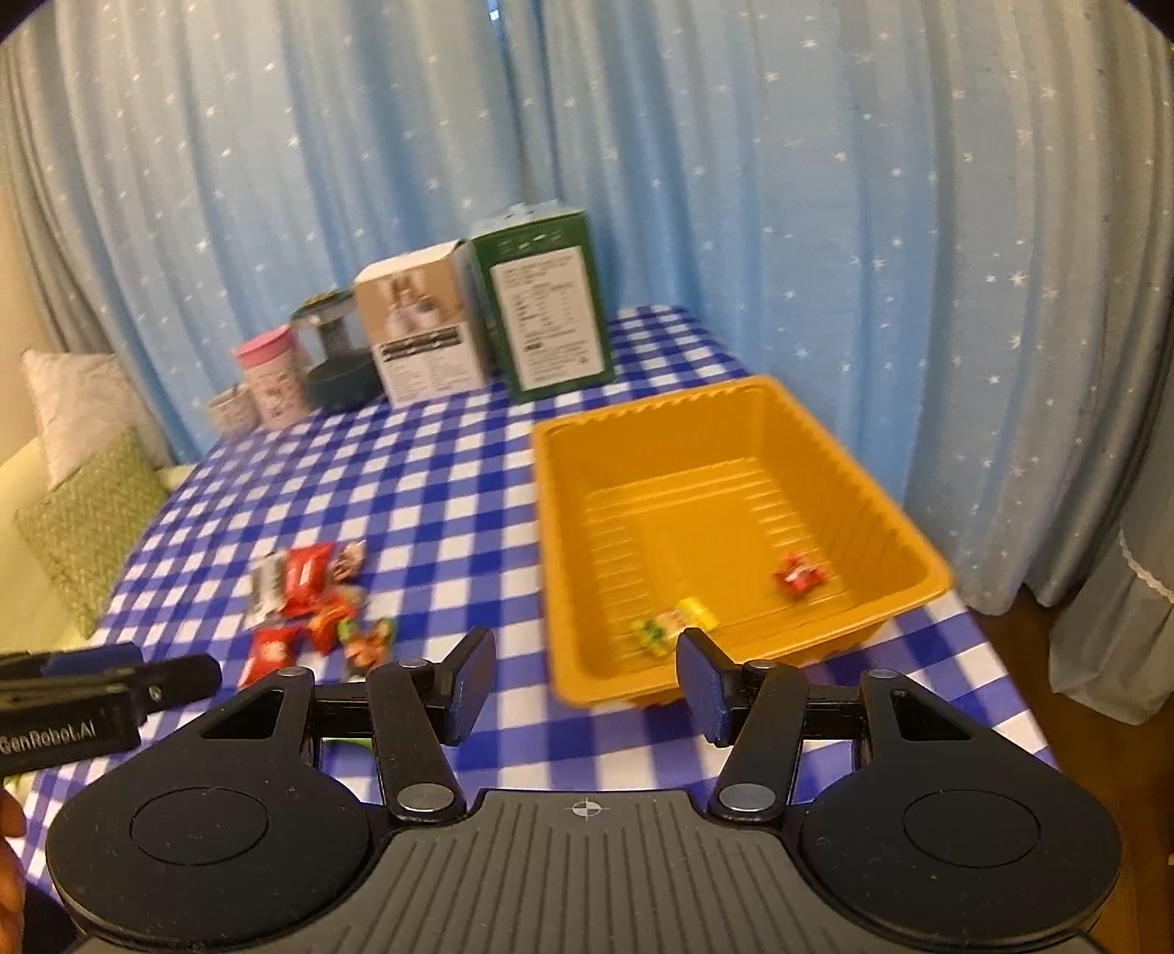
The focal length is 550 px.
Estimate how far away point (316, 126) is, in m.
0.726
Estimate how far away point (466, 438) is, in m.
0.593
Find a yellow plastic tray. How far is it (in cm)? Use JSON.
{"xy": [666, 498], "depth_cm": 45.5}
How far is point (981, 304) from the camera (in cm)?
72.7
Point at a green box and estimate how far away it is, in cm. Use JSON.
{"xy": [532, 256], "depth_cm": 53.9}
